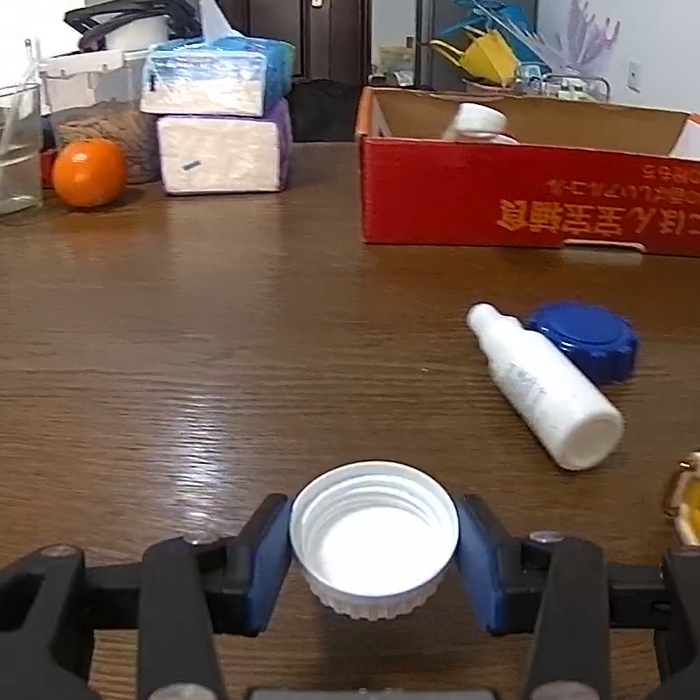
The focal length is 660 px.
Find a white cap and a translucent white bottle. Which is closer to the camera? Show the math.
White cap: pixel (372, 530), depth ≈ 14.9 cm
Translucent white bottle: pixel (566, 412), depth ≈ 22.6 cm
Compare the depths: 14.9 < 22.6
Answer: white cap
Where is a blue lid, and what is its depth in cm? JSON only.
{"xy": [600, 340], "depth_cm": 28.3}
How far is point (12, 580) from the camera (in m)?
0.081
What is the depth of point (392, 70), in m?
4.306
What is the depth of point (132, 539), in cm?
20.2
